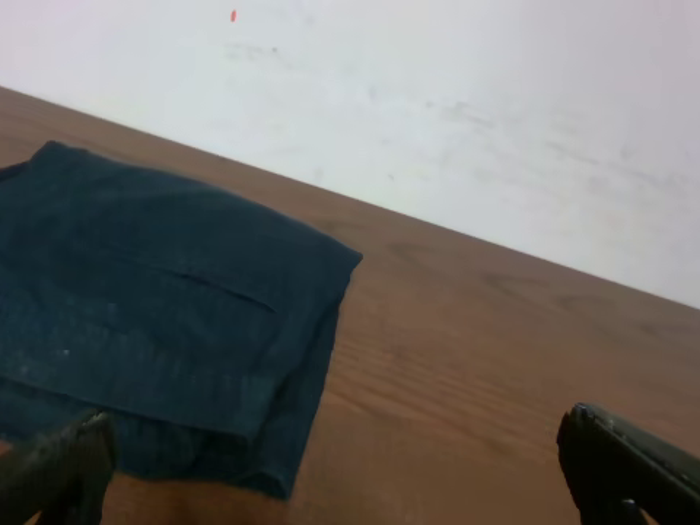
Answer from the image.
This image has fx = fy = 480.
1. In gripper-forward terms, how far away is the garment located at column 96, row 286 from the tips, in centimetres?
17.5 cm
2. how much left or right till im lined up with the garment
I need it in centimetres.
left by 14.3 cm
